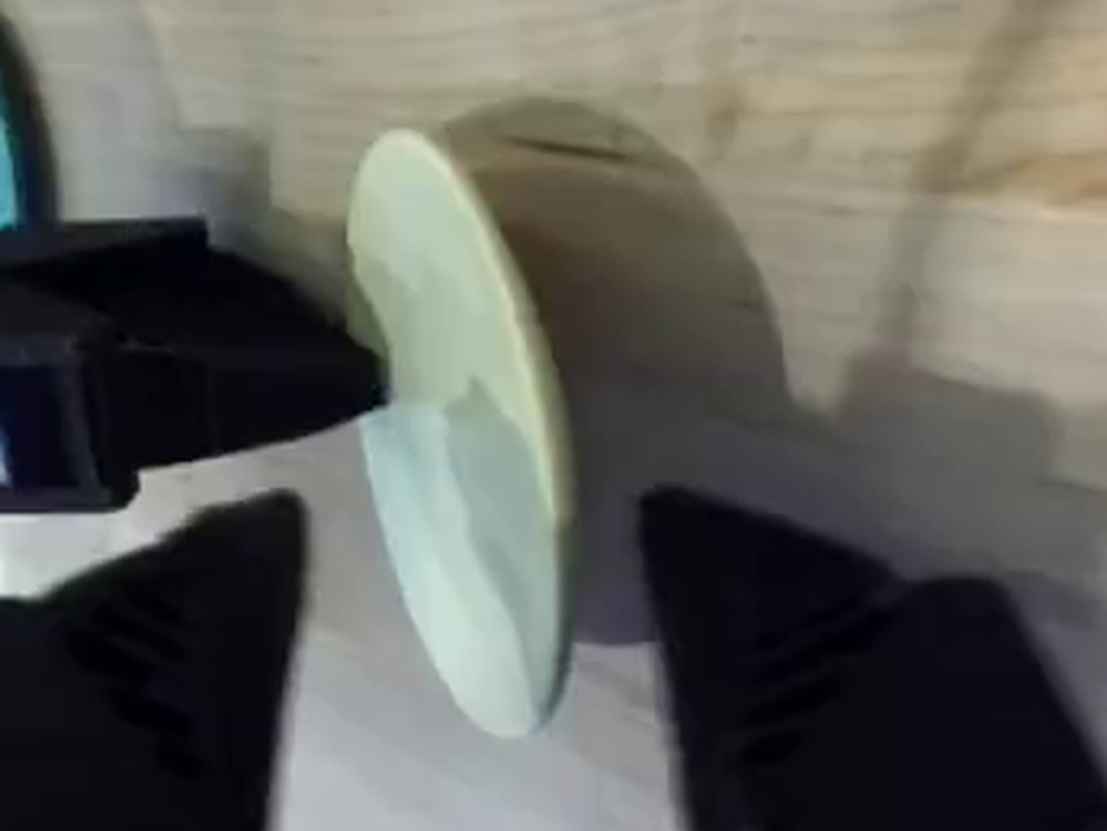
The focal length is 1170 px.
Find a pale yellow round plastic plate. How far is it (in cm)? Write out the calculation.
Position in the image: (466, 447)
Edge pixels: (431, 141), (497, 731)
Size in the image = sqrt((497 - 431)^2 + (731 - 141)^2) = 594 px
Physical size: about 10.8 cm
Depth = focal length * physical size / size in the image = 1170 * 10.8 / 594 = 21.3 cm
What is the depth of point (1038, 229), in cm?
16.8
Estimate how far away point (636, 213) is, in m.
0.21
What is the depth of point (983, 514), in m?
0.19
